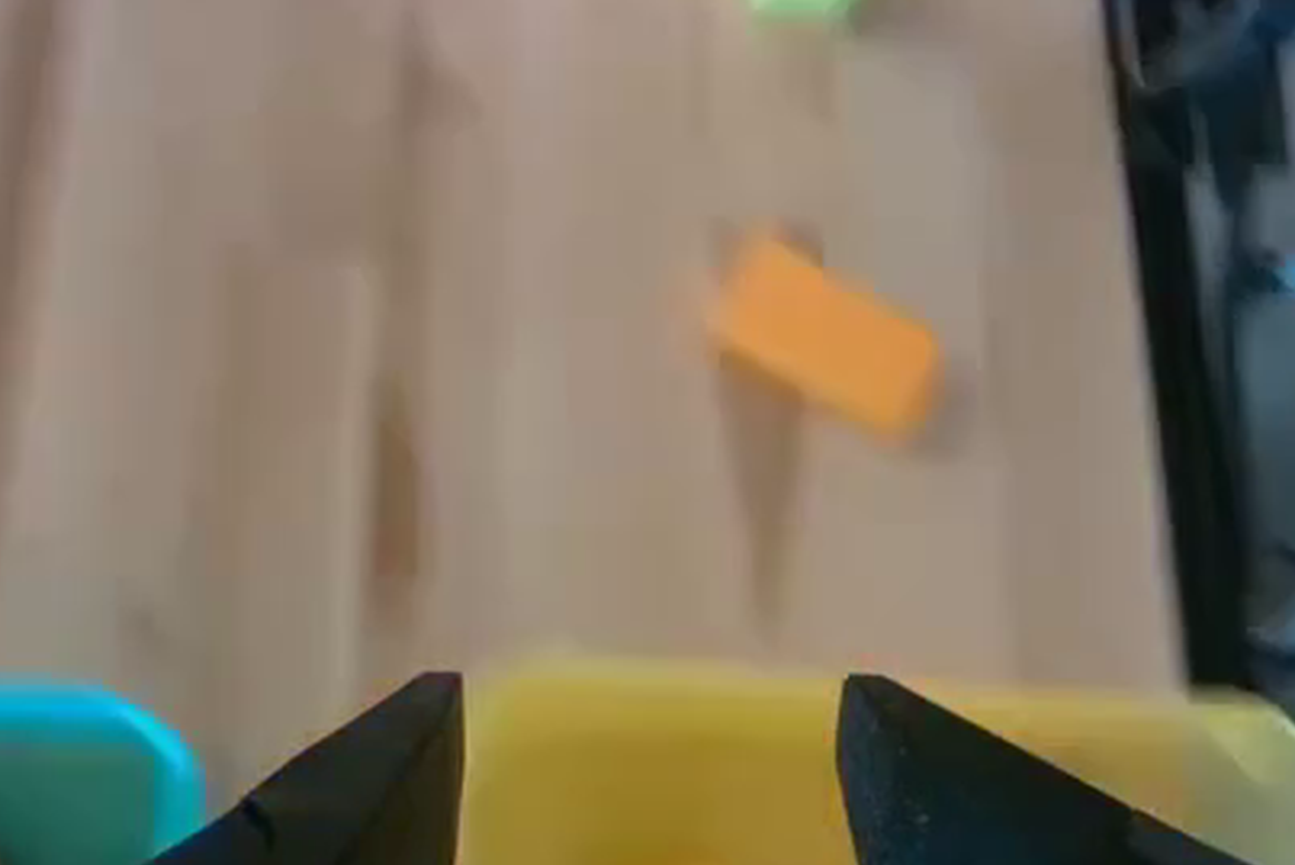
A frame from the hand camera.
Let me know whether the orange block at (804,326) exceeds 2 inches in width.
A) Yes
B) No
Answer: B) No
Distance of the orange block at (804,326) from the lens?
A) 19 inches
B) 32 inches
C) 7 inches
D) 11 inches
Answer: D) 11 inches
